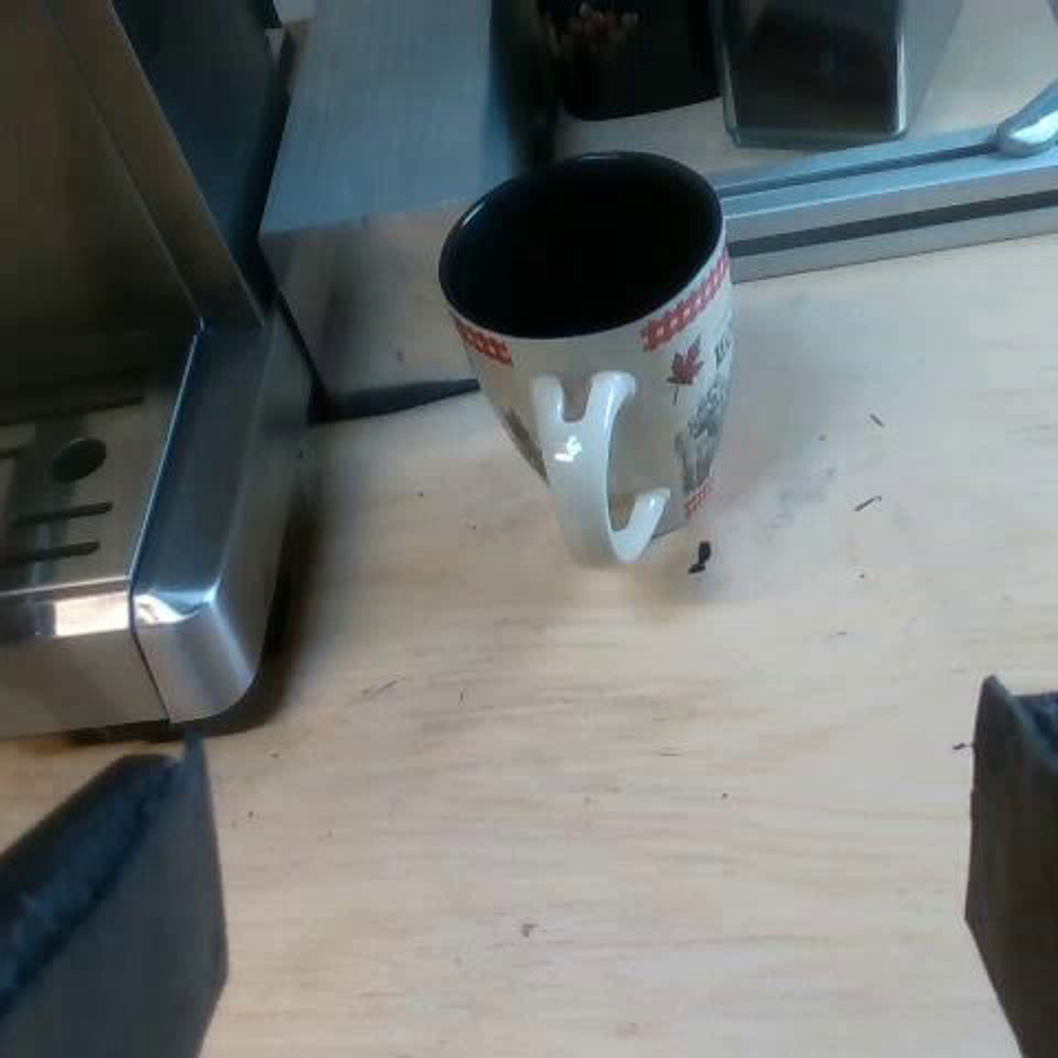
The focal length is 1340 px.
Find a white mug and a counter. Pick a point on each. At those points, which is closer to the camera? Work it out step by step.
White mug: pixel (602, 331), depth: about 36.1 cm
Counter: pixel (856, 662), depth: about 40.2 cm
Comparison: 36.1 < 40.2
Answer: white mug
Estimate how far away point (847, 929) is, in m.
0.346
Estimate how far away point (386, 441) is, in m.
0.515
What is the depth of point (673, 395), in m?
0.390
